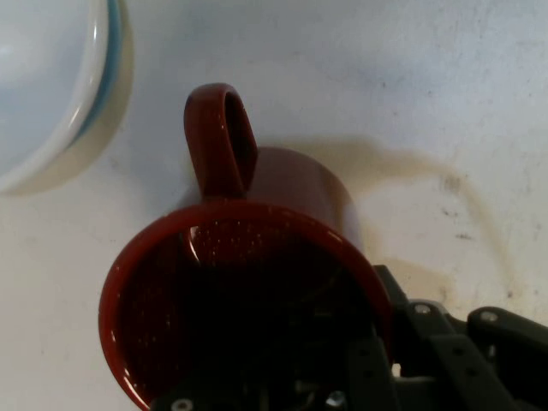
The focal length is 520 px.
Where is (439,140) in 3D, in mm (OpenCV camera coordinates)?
(78, -30, 247)

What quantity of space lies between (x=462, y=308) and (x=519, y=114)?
0.319 ft

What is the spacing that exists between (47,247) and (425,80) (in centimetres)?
21.6

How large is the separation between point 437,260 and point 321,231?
0.141m

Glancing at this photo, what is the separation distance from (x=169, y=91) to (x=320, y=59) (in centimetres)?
7.8

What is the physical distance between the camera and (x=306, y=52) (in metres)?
0.250

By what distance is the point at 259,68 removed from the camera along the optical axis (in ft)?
0.834

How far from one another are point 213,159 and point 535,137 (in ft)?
0.550

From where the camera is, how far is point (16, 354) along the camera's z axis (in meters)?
0.303

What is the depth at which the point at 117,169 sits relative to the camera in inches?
10.80

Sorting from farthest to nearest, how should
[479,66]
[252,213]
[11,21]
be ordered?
[11,21], [479,66], [252,213]

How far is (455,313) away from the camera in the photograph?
0.855 ft

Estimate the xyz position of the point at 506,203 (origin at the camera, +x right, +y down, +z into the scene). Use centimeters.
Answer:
(11.0, -0.1, 24.7)

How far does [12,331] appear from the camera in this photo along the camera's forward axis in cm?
30.0

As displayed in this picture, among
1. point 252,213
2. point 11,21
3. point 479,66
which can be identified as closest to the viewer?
point 252,213

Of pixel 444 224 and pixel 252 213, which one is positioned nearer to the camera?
pixel 252 213

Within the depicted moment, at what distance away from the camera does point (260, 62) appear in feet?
0.833

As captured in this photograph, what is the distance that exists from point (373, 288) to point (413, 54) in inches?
5.59

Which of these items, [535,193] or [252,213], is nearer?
[252,213]

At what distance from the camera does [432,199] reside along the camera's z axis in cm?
25.2

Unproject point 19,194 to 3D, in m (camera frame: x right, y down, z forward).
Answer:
(-0.139, -0.006, 0.284)

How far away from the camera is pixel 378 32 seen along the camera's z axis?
243mm

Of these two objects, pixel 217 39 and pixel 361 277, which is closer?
pixel 361 277
